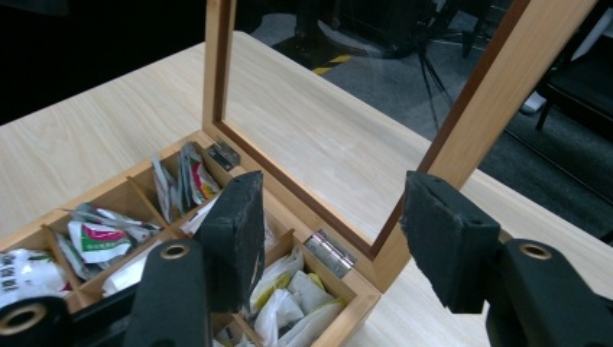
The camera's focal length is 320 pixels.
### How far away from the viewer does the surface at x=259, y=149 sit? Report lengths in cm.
Somewhere near 27.3 cm.

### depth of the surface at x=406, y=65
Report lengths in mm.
164 mm, roughly.

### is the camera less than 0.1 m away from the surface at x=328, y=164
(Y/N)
N.

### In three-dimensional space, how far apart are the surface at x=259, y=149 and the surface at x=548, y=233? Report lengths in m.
They're about 0.316 m apart.

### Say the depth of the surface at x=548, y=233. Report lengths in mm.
332 mm.

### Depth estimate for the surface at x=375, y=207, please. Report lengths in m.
That's 0.209 m.

